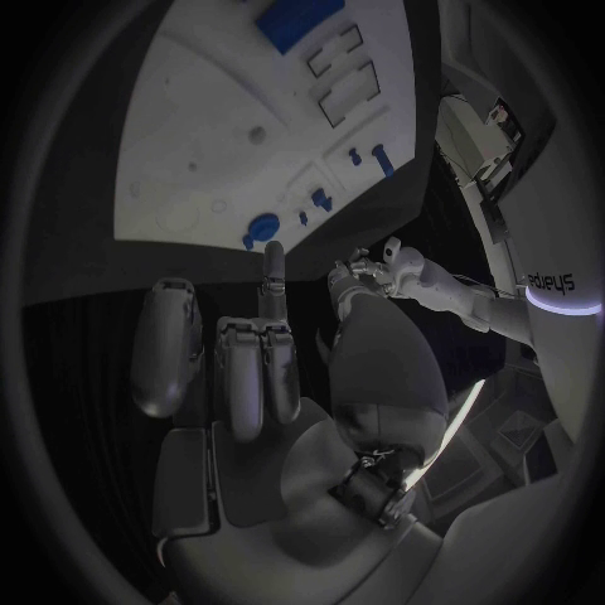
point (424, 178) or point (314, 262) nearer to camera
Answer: point (424, 178)
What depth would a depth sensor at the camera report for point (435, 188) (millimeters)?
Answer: about 952 millimeters
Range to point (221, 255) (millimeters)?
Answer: about 337 millimeters
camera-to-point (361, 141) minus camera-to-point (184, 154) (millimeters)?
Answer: about 76 millimeters
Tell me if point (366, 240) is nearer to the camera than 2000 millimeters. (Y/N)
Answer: Y
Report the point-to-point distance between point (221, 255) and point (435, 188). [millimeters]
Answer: about 1513 millimeters
